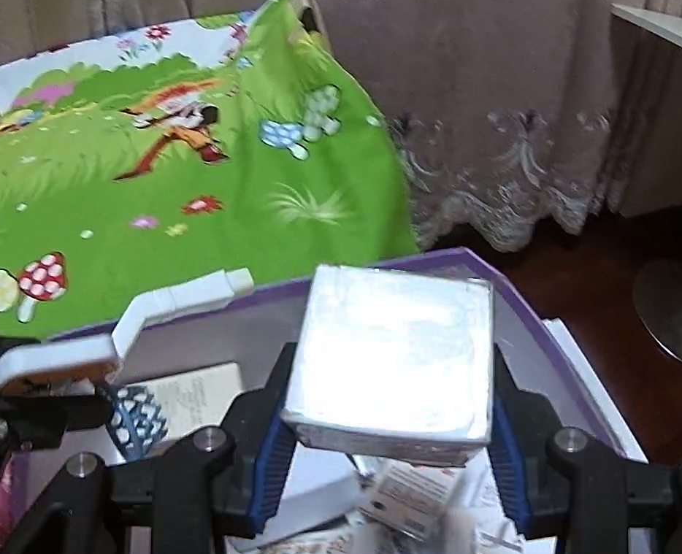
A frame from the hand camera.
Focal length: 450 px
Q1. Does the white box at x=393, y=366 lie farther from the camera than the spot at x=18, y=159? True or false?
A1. false

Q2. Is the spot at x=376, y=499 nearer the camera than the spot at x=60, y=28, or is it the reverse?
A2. spot at x=376, y=499

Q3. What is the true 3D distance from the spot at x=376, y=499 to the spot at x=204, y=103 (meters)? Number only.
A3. 0.481

